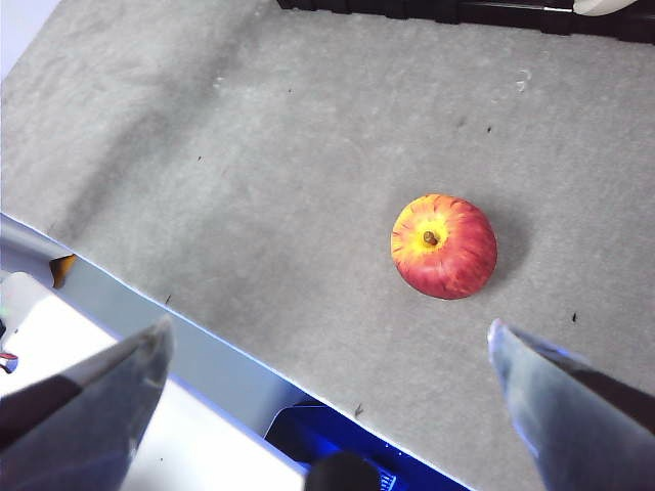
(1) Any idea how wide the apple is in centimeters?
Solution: 6.8 cm
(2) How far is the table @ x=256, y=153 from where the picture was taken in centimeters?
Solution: 47.4 cm
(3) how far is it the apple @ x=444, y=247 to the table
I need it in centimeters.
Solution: 25.1 cm
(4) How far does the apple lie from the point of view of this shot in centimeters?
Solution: 29.7 cm
